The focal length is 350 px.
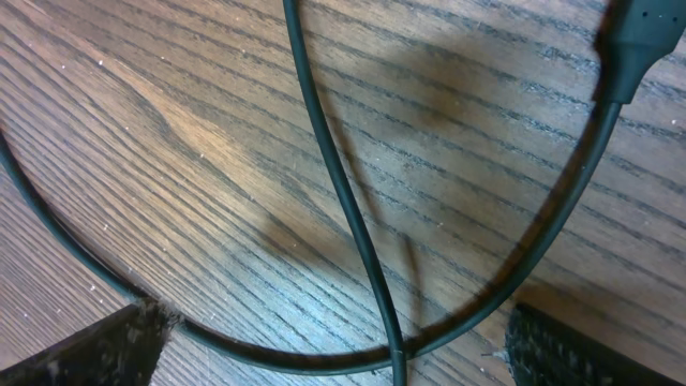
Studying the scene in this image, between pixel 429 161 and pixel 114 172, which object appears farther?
pixel 114 172

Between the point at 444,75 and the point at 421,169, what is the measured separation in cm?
2.6

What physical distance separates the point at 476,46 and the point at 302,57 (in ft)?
0.160

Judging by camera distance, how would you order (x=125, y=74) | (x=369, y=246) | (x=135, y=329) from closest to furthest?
(x=135, y=329) → (x=369, y=246) → (x=125, y=74)

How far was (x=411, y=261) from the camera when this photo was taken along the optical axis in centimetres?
10.5

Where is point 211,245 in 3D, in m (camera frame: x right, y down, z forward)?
(-0.047, 0.020, 0.127)

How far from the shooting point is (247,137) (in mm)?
116

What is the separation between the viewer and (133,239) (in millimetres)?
138

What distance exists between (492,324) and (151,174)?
12.8 centimetres

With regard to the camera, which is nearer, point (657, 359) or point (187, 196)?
point (657, 359)

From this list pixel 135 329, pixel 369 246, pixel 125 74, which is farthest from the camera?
pixel 125 74

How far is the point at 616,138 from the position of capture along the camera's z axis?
3.34 inches

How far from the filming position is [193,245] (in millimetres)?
130

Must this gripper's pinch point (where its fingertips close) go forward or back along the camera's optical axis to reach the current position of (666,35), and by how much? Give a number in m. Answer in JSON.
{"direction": "back", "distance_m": 0.021}

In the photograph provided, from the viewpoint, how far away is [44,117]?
0.468 feet

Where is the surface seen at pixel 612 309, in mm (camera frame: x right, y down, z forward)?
(72, 31, 91)

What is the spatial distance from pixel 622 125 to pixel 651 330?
5.4cm

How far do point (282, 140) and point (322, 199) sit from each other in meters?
0.023

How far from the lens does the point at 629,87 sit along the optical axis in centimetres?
7.8

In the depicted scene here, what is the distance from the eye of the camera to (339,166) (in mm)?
104

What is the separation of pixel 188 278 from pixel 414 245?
8.7 centimetres

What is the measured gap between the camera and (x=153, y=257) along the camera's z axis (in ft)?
0.449

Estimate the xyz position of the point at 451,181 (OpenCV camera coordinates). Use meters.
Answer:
(0.031, -0.003, 0.098)

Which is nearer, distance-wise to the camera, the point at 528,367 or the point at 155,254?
the point at 528,367

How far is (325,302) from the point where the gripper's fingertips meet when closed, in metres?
0.023

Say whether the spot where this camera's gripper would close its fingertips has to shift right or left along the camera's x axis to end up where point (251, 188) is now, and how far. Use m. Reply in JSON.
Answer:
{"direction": "left", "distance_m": 0.030}

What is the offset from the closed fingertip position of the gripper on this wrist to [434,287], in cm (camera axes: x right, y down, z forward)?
(2.9, -0.6, 1.0)
